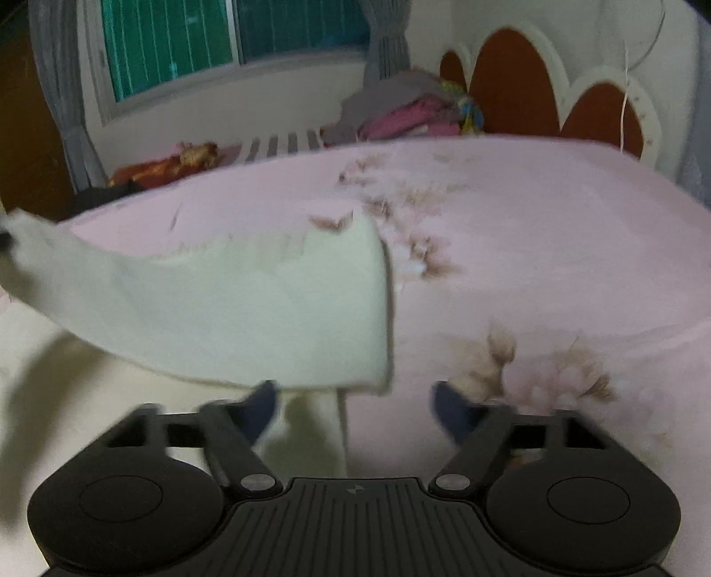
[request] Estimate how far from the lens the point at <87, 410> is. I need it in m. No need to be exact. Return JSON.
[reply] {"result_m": 0.16}
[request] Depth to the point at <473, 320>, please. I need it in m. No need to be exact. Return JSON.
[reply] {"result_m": 0.21}
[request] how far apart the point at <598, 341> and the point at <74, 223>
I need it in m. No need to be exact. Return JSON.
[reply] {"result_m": 0.73}
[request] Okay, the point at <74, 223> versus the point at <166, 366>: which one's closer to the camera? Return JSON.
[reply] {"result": "point at <166, 366>"}
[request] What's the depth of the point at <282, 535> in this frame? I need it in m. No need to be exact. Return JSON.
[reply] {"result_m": 0.04}
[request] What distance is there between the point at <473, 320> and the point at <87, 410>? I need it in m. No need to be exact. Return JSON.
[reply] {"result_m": 0.28}
